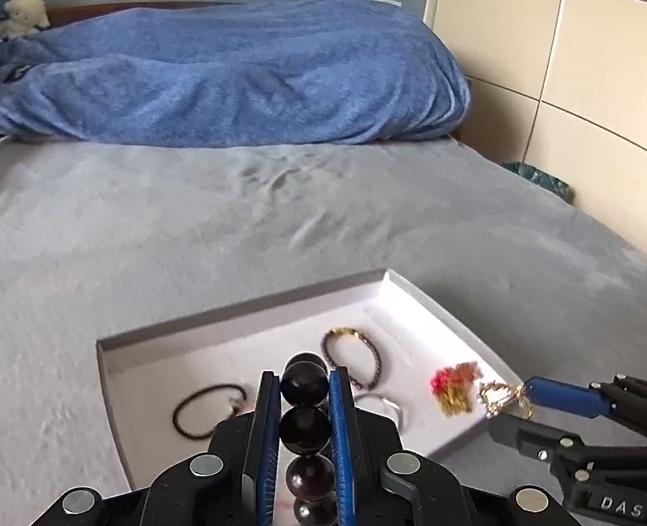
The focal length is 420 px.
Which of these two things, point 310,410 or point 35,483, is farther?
point 35,483

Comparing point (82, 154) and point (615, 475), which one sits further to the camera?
point (82, 154)

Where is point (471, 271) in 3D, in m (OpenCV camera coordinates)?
(0.197, 0.010, 0.535)

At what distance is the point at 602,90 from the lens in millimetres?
1146

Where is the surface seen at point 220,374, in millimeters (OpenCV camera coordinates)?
(-83, 88, 322)

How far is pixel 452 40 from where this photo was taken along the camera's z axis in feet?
5.819

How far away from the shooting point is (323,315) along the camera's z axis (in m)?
0.402

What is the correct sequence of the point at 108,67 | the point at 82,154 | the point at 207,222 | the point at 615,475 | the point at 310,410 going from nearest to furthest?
the point at 310,410, the point at 615,475, the point at 207,222, the point at 82,154, the point at 108,67

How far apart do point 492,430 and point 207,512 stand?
189 millimetres

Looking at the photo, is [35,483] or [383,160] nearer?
[35,483]

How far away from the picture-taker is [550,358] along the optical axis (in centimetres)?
39.3

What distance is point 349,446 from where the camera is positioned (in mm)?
82

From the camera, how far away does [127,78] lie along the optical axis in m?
0.841

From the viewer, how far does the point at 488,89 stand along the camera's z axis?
1.639 meters

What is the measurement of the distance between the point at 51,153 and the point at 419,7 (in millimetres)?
1863

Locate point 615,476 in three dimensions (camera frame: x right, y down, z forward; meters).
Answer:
(0.130, 0.091, 0.134)

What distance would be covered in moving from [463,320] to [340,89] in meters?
0.755

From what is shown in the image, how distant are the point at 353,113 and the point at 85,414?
2.979 ft

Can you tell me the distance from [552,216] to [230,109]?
740 millimetres

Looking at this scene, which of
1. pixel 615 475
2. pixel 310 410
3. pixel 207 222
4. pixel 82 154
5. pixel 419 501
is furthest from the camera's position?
pixel 82 154

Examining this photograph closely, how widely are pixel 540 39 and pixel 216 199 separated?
1476 mm

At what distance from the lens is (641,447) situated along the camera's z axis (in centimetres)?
14.5

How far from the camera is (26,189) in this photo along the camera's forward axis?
1.842 ft
